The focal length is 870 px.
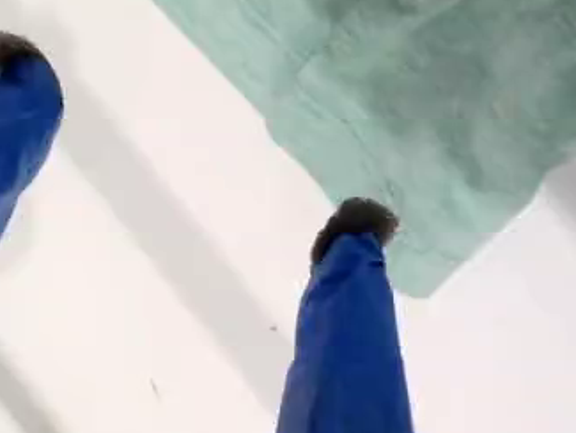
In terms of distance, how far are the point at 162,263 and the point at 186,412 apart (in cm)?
6.6

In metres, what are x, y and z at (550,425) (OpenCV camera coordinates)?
(0.073, 0.058, 0.236)

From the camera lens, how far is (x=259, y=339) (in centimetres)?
29.0

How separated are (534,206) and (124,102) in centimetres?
13.4

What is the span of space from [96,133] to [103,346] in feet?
0.304

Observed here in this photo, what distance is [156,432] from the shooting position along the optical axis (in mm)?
347

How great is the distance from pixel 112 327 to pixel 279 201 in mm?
106

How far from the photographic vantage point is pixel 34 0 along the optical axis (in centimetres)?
28.2

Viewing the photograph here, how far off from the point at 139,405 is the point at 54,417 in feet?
0.192

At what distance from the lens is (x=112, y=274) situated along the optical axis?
317mm

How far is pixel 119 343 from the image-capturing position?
33.3cm

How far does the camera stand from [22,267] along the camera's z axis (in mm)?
342

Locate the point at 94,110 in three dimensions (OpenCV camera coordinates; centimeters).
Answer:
(-6.2, -3.4, 28.6)

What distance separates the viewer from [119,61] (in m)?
0.272

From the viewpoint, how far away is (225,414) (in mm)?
318

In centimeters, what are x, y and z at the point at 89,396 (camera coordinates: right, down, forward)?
(-8.3, 7.5, 36.0)

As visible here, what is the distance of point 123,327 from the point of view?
1.075 feet

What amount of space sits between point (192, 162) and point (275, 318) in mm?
57
